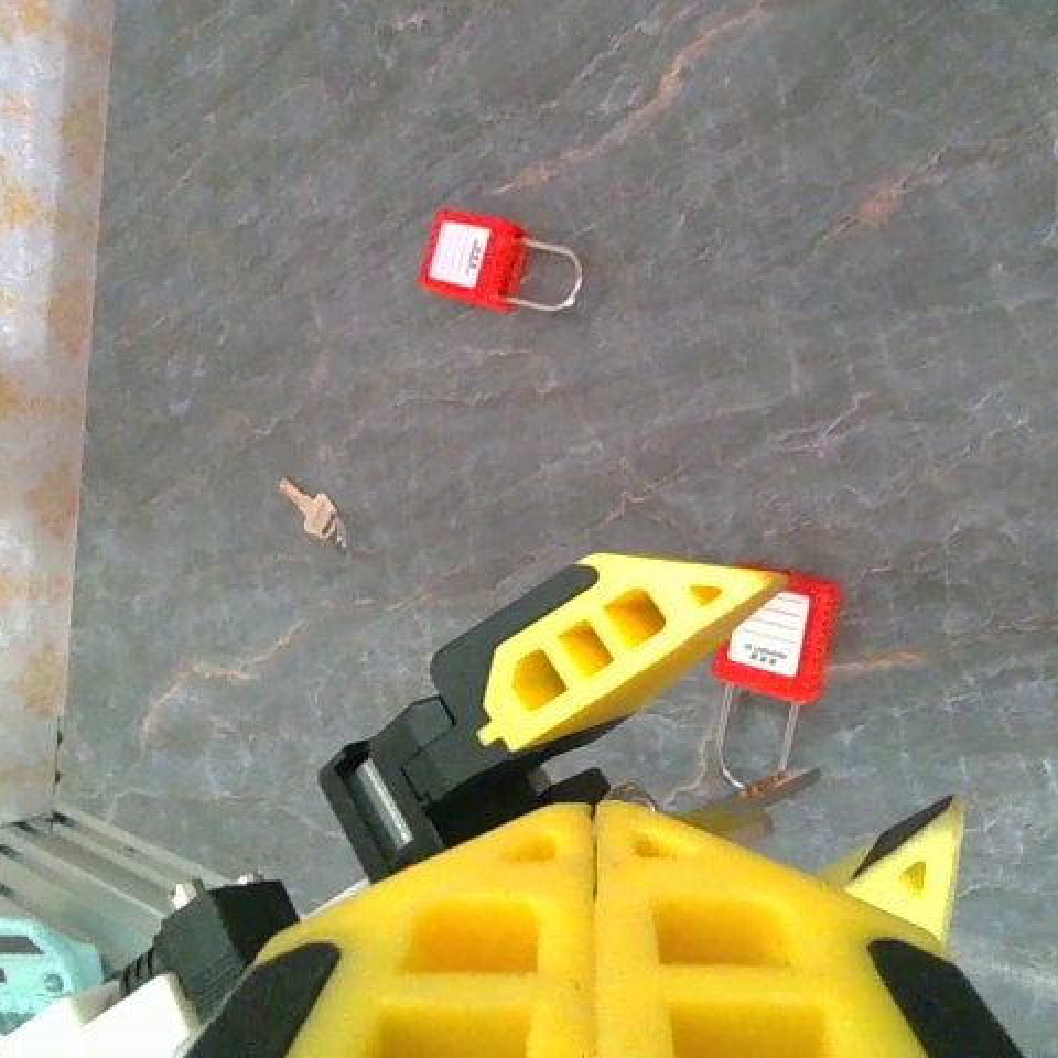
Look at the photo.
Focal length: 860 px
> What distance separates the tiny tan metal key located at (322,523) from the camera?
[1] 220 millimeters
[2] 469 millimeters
2
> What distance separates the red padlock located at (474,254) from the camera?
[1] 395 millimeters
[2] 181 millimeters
1
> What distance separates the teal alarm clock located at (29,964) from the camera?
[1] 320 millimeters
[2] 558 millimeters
2
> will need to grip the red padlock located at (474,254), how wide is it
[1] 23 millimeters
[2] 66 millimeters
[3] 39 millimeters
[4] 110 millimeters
3
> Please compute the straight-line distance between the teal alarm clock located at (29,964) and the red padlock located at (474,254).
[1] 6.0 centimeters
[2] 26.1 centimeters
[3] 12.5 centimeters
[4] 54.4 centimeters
4
